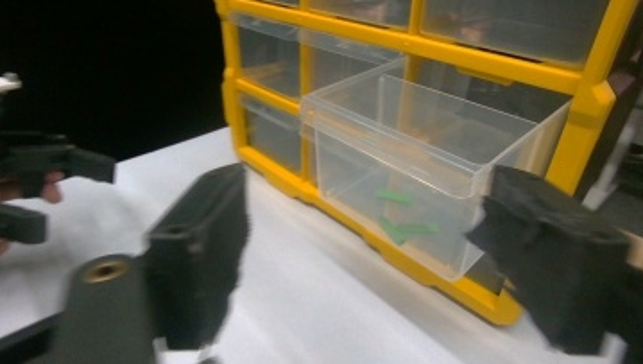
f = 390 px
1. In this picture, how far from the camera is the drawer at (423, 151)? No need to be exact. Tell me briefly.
189 mm, roughly.
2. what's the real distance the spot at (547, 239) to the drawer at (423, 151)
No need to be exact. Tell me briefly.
My estimate is 117 mm.
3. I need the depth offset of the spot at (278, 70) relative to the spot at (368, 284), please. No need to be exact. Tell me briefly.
58 mm behind.
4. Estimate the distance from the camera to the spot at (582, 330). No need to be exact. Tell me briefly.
Roughly 73 mm.
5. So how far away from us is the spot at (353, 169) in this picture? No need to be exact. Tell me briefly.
It's about 238 mm away.
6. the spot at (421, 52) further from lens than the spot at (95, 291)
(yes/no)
Yes
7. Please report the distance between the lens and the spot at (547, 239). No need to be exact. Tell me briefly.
Somewhere near 75 mm.
